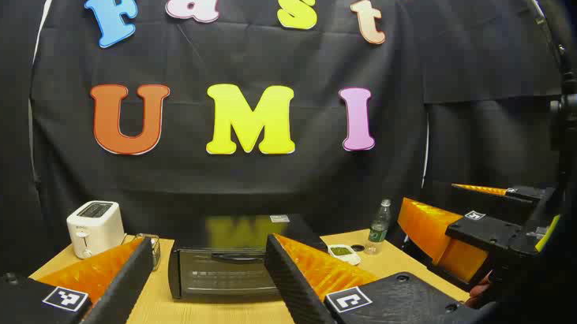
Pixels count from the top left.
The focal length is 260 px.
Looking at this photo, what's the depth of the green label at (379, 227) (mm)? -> I'd say 710 millimeters.
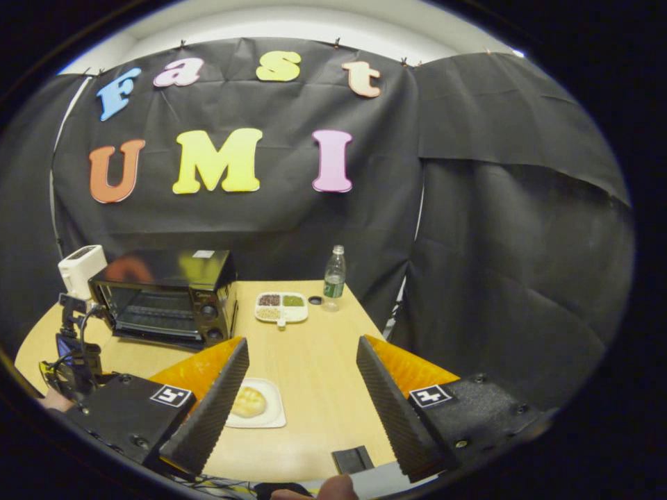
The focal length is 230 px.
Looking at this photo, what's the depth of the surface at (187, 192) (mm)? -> I'd say 699 millimeters.
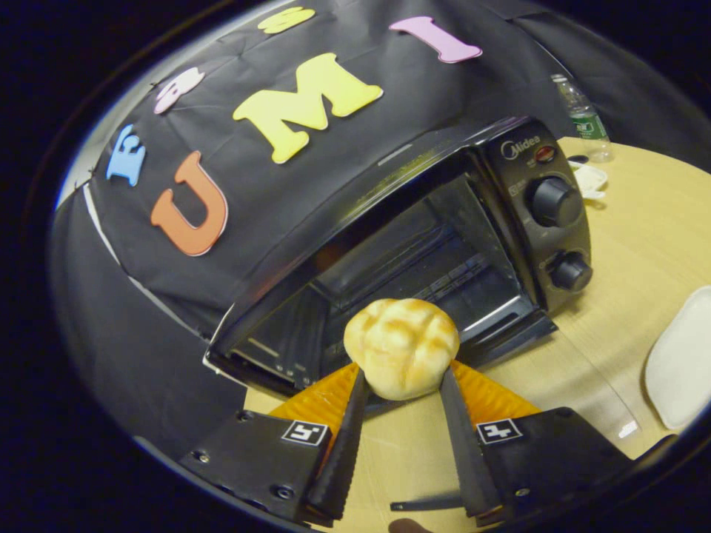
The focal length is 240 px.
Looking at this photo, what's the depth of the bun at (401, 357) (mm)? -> I'd say 118 millimeters.
